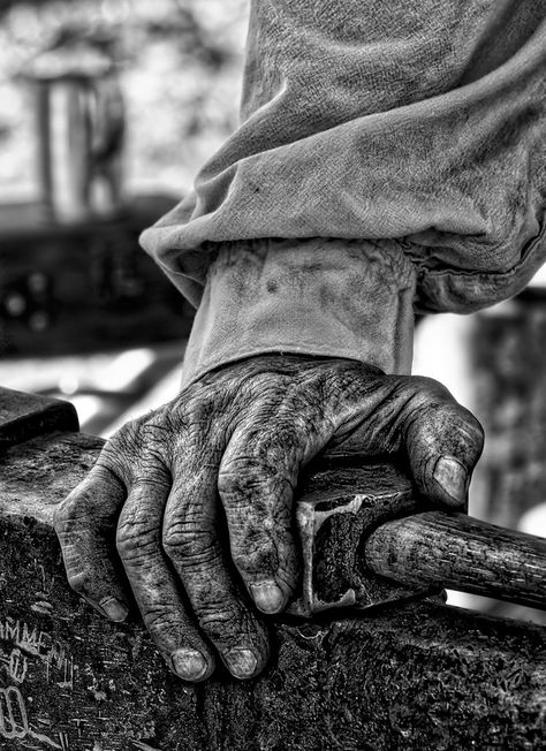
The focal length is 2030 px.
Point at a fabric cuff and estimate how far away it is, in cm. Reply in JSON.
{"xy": [304, 303], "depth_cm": 84.5}
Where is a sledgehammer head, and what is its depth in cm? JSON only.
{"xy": [346, 533], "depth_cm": 75.2}
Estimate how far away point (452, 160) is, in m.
0.838
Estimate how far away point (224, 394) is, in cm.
80.9
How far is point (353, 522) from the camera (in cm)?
75.3
